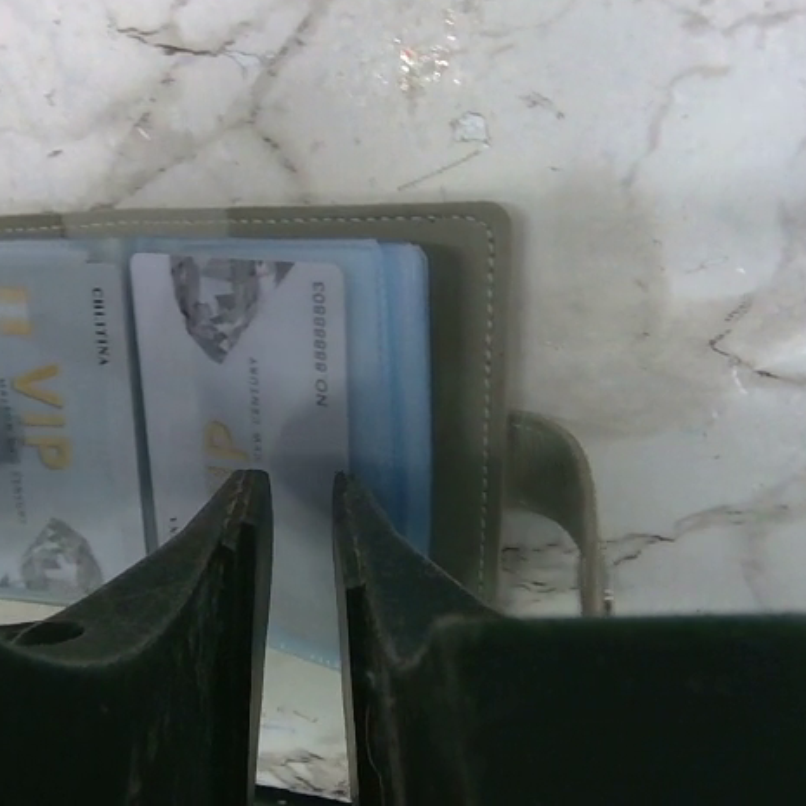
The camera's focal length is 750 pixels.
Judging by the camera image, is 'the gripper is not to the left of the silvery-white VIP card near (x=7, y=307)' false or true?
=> true
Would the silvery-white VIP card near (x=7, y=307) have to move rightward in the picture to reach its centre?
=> yes
